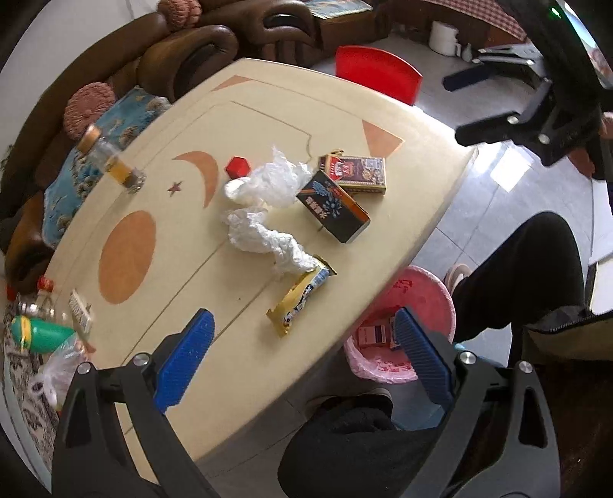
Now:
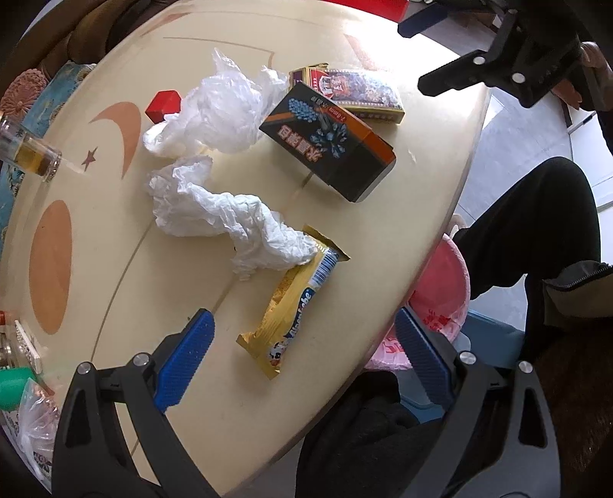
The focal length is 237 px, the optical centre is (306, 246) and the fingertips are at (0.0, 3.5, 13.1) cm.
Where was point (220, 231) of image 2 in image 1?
[268, 250]
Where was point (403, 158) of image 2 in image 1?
[381, 216]
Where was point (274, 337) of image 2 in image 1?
[287, 309]
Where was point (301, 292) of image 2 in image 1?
[305, 285]
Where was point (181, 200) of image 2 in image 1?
[249, 230]
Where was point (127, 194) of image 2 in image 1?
[207, 219]
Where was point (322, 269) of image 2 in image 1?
[319, 276]
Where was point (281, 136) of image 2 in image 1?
[307, 202]
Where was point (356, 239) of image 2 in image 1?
[344, 264]
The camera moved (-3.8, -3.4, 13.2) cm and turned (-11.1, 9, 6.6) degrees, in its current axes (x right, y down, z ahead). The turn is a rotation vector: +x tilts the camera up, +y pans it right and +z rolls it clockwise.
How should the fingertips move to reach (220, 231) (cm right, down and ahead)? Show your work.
In image 1: (268, 250)
Lens distortion: small
Without the rotation = (268, 250) rotated by (11.1, -9, -6.6) degrees = (226, 210)
Parallax in y = 210 - 231 = -21 px
Pixels from centre = 210 - 246 = -36 px
Depth = (focal length * move down - pixels from centre * move ahead) / parallax = (237 * (-3.4) - (-36) * 13.2) / (-21) = (-805.8 - (-475.2)) / (-21) = -330.6 / (-21) = 15.7 cm
Right of the camera ≈ -6.1 cm
Down from the camera ≈ -1.1 cm
Offset = (right, down, depth) - fingertips = (-6.1, -1.1, 15.7) - (0.0, 3.5, 13.1) = (-6.1, -4.6, 2.6) cm
Between the fingers? no
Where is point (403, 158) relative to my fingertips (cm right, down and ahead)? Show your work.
In image 1: (381, 216)
Lens distortion: too large to triangulate
Depth ≈ 18.8 cm
Right of the camera ≈ 8.6 cm
Down from the camera ≈ -7.9 cm
Offset = (right, down, depth) - fingertips = (8.6, -7.9, 18.8) - (0.0, 3.5, 13.1) = (8.6, -11.4, 5.7) cm
Between the fingers? no
